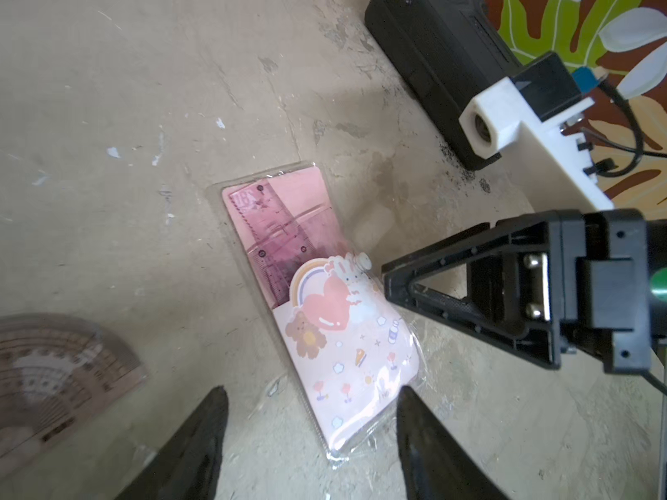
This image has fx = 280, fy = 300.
The range from the camera to the point at (213, 144) is 191 mm.
The point at (614, 136) lies at a distance from the point at (500, 346) of about 457 mm.
In this photo, of the point at (476, 160) and the point at (500, 346), the more distant one is the point at (476, 160).
The distance between the lens and the point at (126, 328) is 132 mm.
